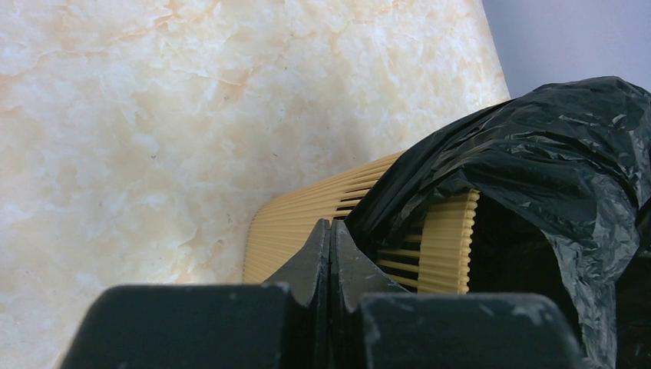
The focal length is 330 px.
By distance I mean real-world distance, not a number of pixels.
I want to know how far the spot at pixel (24,284) is from the spot at pixel (56,328). About 0.046 meters
How far away from the viewer does the spot at pixel (31,351) sit? About 0.271 meters
the depth at the trash bags at (553,131)? About 0.108 meters
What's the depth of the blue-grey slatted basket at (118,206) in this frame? I can't answer that: there isn't a blue-grey slatted basket in the photo.
